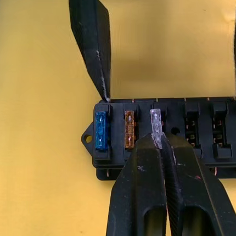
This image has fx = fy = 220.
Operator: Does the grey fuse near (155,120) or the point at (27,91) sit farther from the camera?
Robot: The point at (27,91).
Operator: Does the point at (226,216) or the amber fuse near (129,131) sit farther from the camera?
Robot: The amber fuse near (129,131).
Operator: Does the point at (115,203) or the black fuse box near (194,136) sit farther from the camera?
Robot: The black fuse box near (194,136).
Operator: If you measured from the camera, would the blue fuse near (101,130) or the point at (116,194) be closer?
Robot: The point at (116,194).
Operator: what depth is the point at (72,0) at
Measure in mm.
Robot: 106 mm.
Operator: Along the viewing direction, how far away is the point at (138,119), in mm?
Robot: 120 mm.
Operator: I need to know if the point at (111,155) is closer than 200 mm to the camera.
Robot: Yes.
